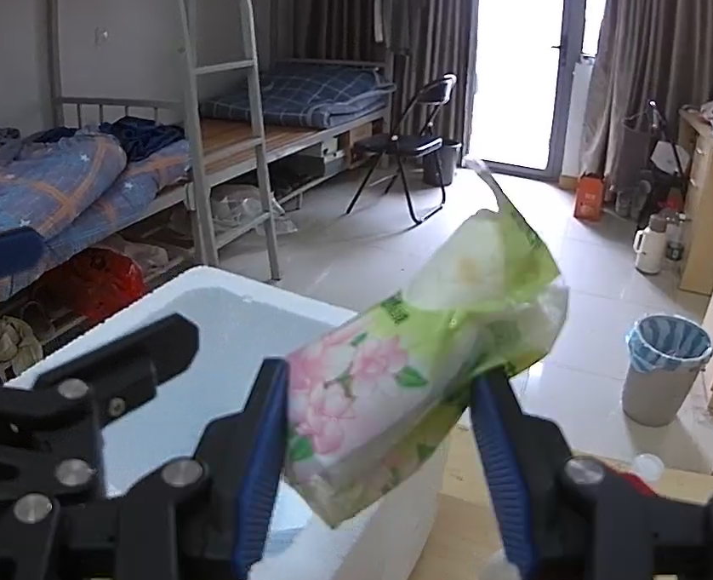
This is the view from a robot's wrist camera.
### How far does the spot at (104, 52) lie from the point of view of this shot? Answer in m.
approximately 2.30 m

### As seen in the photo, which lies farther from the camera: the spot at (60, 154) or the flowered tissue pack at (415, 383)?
the spot at (60, 154)

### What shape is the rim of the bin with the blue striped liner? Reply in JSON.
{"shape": "round"}

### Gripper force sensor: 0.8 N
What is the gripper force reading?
0.8 N

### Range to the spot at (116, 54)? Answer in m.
approximately 2.38 m

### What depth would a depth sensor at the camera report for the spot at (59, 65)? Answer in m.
approximately 2.05 m

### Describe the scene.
A gripper holds a soft, flower-printed pack near an open white foam box. Behind it is a dorm-like room with metal-framed beds, a black folding chair and a pale tiled floor. Bright light comes through a door at the back, with dark curtains to either side.

